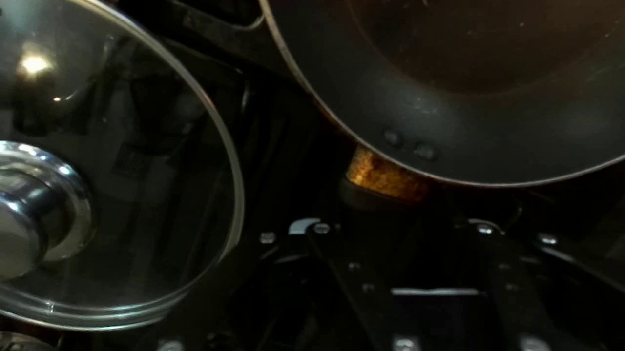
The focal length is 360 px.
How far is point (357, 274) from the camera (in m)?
0.094
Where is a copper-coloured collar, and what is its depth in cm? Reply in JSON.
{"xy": [386, 176], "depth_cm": 14.3}
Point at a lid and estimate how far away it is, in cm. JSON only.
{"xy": [161, 195], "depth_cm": 19.5}
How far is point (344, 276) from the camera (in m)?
0.093
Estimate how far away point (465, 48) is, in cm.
15.1
